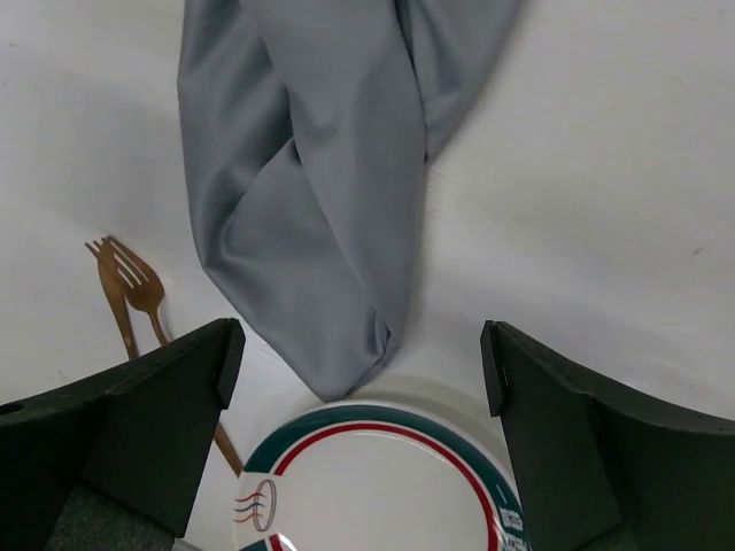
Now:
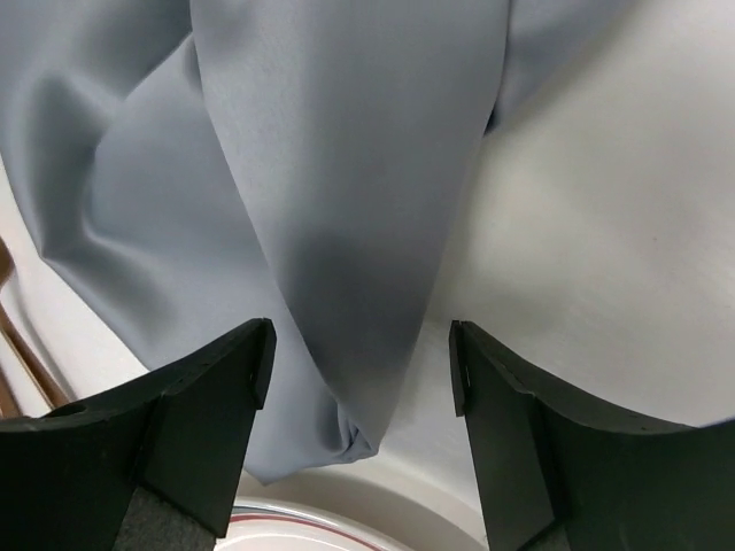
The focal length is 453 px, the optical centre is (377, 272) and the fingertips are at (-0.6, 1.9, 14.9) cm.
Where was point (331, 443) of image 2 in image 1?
[373, 351]
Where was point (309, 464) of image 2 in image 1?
[360, 375]
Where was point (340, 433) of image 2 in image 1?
[376, 344]
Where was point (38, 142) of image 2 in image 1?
[210, 204]
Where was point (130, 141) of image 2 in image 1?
[257, 197]
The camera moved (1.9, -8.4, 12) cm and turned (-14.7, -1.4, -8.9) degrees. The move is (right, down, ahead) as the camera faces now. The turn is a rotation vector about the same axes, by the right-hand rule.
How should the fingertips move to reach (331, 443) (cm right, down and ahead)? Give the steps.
Same point in image 1: (373, 351)
Lens distortion: small
Without the rotation = (373, 351) rotated by (14.7, 1.4, 8.9) degrees = (381, 234)
Parallax in y = 234 - 443 = -209 px
Pixels from centre = 234 - 272 = -38 px
Depth = (focal length · move down - pixels from centre · move ahead) / parallax = (453 · (-8.4) - (-38) · 12) / (-209) = (-3805.2 - (-456)) / (-209) = -3349.2 / (-209) = 16.0 cm
Right of the camera = (x - centre x) · depth / focal length = (331 - 377) · 16.0 / 453 = -1.6 cm
Down from the camera = (y - centre y) · depth / focal length = (443 - 272) · 16.0 / 453 = 6.0 cm
Offset = (right, down, depth) - fingertips = (-1.6, 6.0, 16.0) - (-0.6, 1.9, 14.9) = (-1.0, 4.1, 1.1) cm
Between the fingers? no
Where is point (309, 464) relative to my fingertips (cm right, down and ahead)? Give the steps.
Same point in image 1: (360, 375)
Lens distortion: small
Without the rotation = (360, 375) rotated by (14.7, 1.4, 8.9) degrees = (365, 255)
Parallax in y = 255 - 464 = -209 px
Pixels from centre = 255 - 272 = -17 px
Depth = (focal length · move down - pixels from centre · move ahead) / parallax = (453 · (-8.4) - (-17) · 12) / (-209) = (-3805.2 - (-204)) / (-209) = -3601.2 / (-209) = 17.2 cm
Right of the camera = (x - centre x) · depth / focal length = (309 - 377) · 17.2 / 453 = -2.6 cm
Down from the camera = (y - centre y) · depth / focal length = (464 - 272) · 17.2 / 453 = 7.3 cm
Offset = (right, down, depth) - fingertips = (-2.6, 7.3, 17.2) - (-0.6, 1.9, 14.9) = (-2.0, 5.4, 2.3) cm
Between the fingers? no
